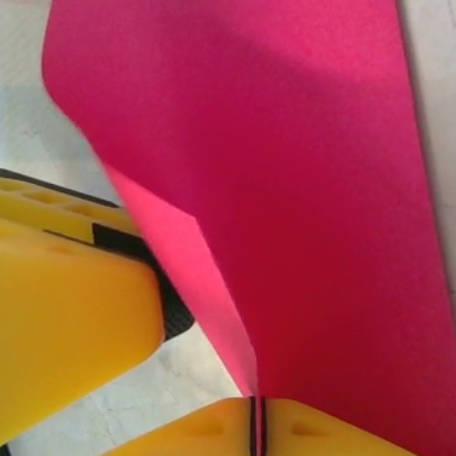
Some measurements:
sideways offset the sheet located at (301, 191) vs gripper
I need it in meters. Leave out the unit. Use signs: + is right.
0.006
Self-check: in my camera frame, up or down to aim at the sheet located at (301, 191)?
up
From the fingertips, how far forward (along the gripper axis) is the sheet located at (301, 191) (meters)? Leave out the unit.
0.015
